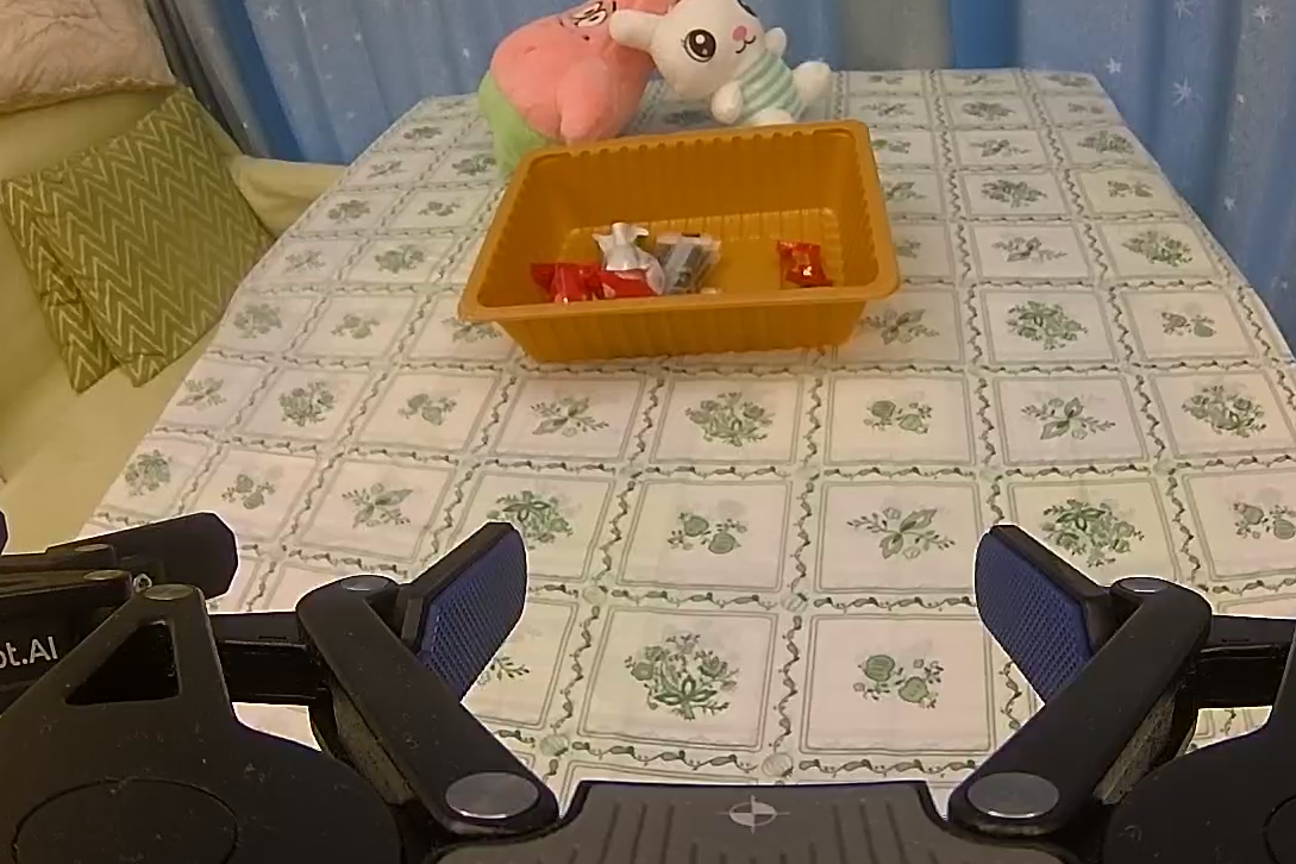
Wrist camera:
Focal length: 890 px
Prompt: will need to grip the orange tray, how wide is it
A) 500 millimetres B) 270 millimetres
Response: B)

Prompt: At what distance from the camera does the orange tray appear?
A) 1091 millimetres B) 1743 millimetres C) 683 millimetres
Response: C)

